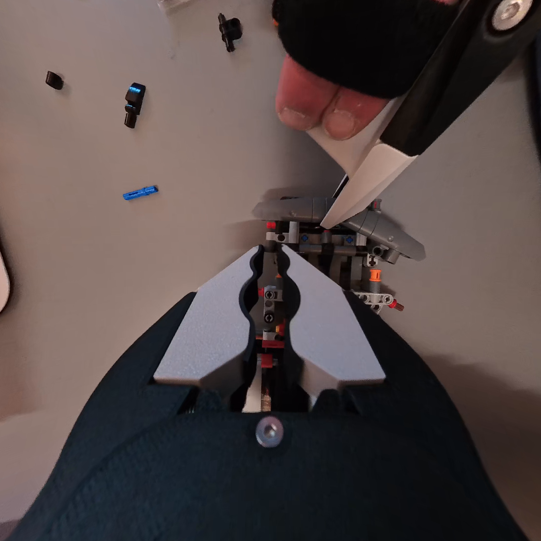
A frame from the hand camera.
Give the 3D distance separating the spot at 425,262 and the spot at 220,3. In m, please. The distance is about 0.251 meters.
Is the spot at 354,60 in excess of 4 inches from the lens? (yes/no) No.
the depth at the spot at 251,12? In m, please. Estimated at 0.173 meters.
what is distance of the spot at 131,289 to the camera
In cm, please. It's about 18.1 centimeters away.
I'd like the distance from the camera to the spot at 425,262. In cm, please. Roughly 18.5 centimeters from the viewpoint.
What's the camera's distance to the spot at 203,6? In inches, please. It's 6.8 inches away.
